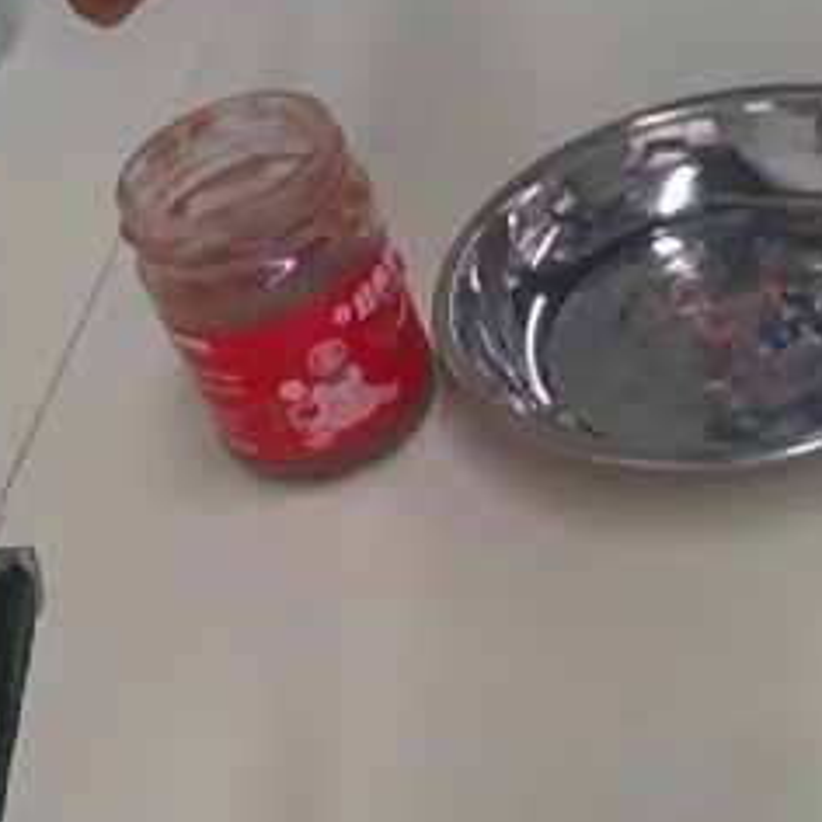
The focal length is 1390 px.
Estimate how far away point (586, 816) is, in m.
0.255
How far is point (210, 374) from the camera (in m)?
0.317
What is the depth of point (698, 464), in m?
0.283
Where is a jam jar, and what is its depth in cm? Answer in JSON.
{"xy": [276, 283], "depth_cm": 29.9}
